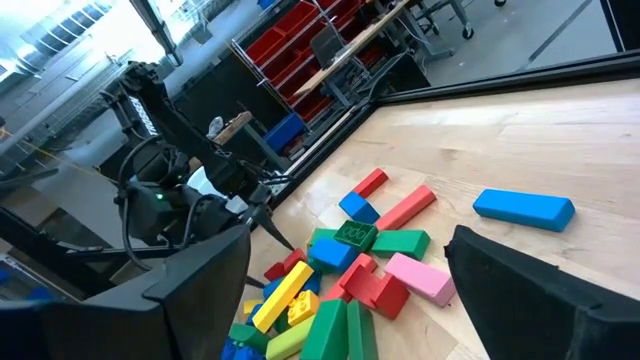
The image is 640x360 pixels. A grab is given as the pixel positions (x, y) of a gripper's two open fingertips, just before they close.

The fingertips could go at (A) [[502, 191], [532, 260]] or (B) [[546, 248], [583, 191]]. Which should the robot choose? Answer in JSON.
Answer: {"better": "B", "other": "slips"}

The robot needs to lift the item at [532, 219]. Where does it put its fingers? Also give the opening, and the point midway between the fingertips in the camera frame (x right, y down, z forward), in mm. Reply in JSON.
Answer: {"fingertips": [[507, 232], [534, 192]], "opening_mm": 46, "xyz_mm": [171, 25, 276]}

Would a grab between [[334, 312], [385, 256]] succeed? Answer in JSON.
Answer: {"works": false, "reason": "blocked"}

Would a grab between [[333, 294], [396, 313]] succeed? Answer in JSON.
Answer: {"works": false, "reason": "slips"}

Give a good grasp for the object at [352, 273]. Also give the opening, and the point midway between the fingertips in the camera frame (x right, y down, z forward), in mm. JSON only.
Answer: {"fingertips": [[372, 318], [401, 269]], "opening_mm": 51, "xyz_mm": [59, 100, 290]}

